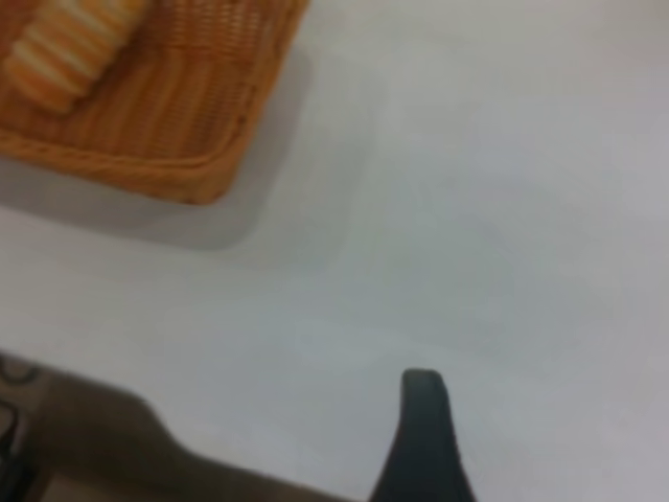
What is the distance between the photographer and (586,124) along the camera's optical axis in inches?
20.15

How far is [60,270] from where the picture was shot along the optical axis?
0.439 meters

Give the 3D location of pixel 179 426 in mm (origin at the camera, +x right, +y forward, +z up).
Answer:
(-93, 398, -106)

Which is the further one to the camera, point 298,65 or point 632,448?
point 298,65

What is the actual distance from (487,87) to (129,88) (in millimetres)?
285

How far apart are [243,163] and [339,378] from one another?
0.178 meters

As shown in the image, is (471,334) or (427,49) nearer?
(471,334)

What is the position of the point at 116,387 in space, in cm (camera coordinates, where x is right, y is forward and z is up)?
(-13.5, 40.7, -8.4)

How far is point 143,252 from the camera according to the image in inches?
17.58

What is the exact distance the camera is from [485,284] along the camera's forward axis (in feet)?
1.474

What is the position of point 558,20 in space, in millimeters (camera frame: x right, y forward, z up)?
(199, 557, 205)

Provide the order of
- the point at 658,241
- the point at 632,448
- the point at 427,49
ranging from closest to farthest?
the point at 632,448, the point at 658,241, the point at 427,49

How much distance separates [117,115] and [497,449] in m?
0.358

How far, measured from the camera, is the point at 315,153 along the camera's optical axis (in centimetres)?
48.9

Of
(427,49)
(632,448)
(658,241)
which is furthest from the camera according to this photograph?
(427,49)

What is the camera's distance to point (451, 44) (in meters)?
0.541

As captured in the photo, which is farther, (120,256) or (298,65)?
(298,65)

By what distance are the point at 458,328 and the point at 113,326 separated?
0.231 meters

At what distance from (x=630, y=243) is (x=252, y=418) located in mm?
299

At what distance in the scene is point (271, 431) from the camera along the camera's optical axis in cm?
40.0

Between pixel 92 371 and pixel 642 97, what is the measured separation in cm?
47.0

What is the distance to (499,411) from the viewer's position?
0.413 meters

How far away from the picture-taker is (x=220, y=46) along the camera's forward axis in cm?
50.6
